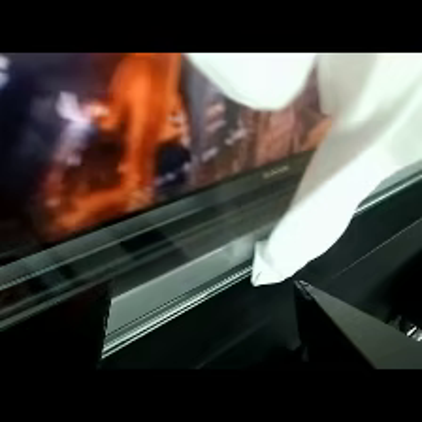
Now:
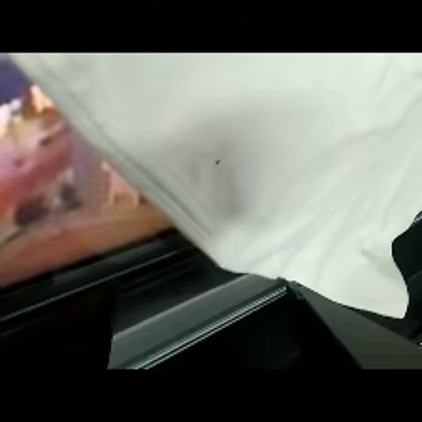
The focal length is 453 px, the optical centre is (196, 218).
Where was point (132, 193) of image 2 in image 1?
moved
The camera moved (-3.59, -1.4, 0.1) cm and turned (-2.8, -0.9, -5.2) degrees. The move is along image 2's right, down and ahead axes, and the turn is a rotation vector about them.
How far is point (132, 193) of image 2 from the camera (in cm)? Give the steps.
Same point in image 1: it moved, so can't triangulate
Estimated depth ≈ 17.6 cm
